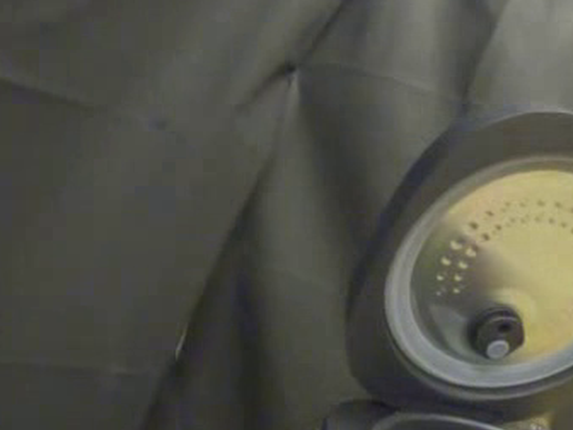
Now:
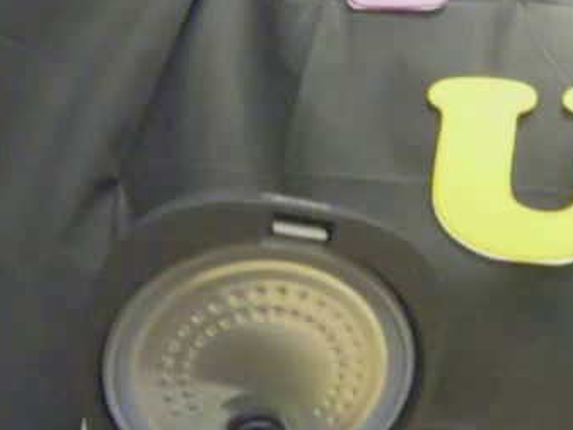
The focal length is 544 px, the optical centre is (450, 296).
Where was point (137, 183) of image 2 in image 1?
[313, 75]
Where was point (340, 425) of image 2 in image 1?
[557, 339]
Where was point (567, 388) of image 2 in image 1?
out of view
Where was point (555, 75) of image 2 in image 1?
out of view
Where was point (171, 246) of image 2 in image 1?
[516, 148]
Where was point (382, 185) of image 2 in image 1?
hidden
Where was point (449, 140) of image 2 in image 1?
out of view
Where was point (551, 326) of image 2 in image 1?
out of view
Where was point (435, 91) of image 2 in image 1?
out of view
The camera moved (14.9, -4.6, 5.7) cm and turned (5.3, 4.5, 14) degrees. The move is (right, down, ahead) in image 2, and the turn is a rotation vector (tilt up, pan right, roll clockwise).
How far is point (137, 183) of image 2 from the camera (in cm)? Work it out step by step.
Same point in image 1: (313, 75)
Lens distortion: too large to triangulate
Estimated depth ≈ 85.2 cm
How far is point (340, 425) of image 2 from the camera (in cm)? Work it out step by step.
Same point in image 1: (557, 339)
Lens distortion: too large to triangulate
Estimated depth ≈ 39.2 cm
